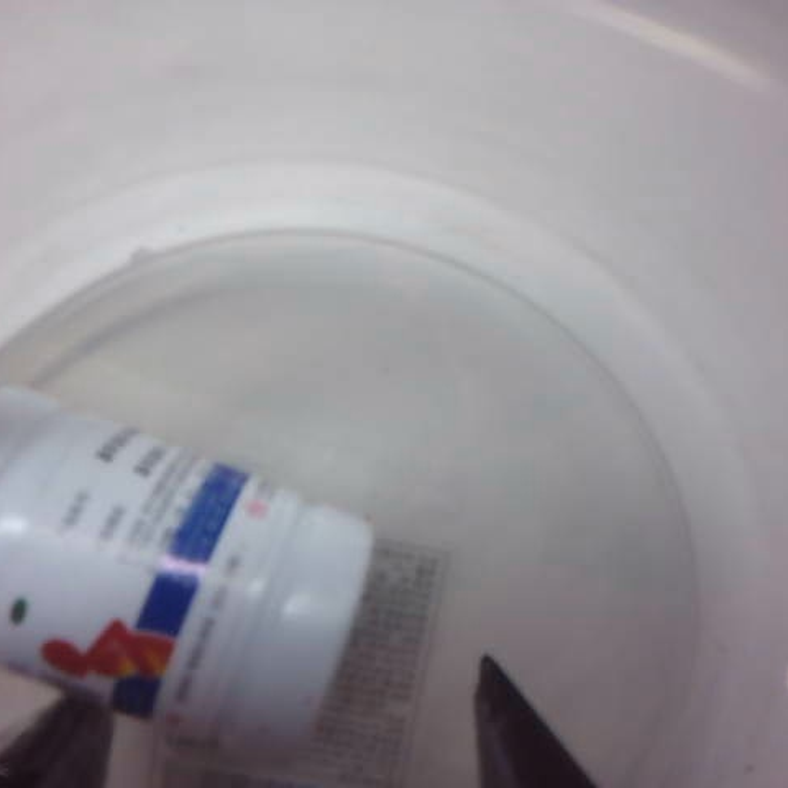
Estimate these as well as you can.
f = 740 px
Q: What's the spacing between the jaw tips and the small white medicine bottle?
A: Close to 3.0 cm.
